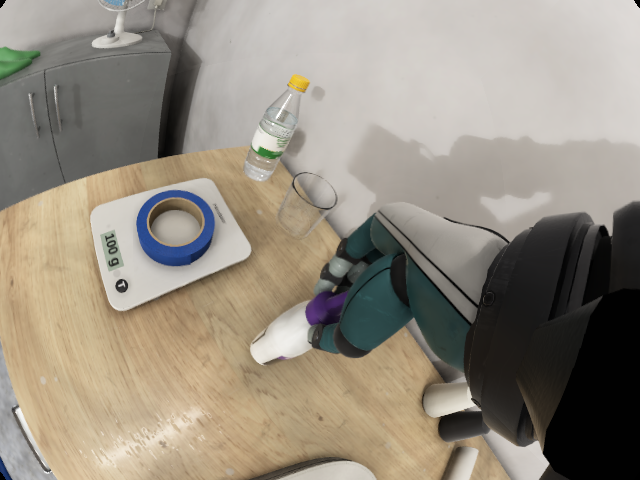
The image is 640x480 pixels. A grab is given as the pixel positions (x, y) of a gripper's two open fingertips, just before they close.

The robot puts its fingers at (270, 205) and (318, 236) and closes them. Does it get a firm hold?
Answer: No

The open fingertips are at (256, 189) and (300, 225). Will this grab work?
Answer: No

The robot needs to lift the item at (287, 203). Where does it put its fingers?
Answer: [[279, 192], [321, 227]]

